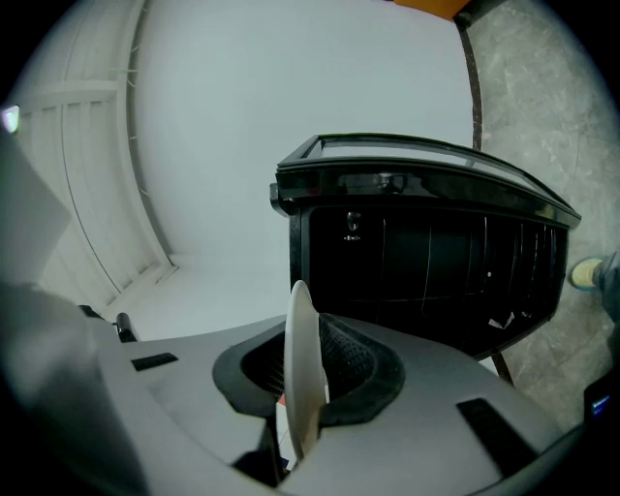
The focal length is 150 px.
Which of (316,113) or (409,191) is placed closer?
(409,191)

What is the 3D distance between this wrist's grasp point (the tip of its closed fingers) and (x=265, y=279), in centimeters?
106.7

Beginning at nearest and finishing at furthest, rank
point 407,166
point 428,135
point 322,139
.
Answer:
point 407,166
point 322,139
point 428,135

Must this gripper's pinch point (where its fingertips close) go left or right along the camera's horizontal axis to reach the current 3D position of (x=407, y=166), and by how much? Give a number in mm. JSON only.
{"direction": "right", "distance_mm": 121}

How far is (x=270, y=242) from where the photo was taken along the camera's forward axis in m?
1.02

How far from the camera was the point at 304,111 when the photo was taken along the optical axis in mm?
605

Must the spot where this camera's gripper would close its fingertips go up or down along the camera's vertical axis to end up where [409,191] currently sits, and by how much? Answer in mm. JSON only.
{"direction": "up", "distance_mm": 121}

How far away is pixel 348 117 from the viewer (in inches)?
23.62

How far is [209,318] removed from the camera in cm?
78.5

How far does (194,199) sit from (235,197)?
0.40m

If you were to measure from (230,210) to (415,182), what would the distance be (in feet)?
3.49

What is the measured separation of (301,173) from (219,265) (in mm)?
1352

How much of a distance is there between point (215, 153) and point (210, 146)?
6.1 centimetres

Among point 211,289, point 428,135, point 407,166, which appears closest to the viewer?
point 407,166

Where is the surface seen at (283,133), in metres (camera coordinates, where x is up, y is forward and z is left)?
(0.606, 0.670, 0.156)

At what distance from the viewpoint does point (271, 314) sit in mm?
817

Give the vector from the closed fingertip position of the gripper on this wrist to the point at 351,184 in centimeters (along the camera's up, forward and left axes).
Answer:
(12.7, 6.1, -5.4)

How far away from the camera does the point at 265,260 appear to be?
1.10 meters

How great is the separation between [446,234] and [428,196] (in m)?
0.37

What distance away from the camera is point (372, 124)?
600mm

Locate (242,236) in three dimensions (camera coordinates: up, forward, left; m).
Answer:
(0.064, 1.029, 0.518)

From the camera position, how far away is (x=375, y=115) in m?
0.57

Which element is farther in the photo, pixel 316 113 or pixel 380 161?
pixel 316 113

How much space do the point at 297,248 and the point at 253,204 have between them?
2.637 feet

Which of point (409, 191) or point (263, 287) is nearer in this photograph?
point (409, 191)

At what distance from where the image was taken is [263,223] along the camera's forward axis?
3.136 ft

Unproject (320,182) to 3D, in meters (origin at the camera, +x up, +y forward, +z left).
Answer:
(0.077, 0.172, -0.010)
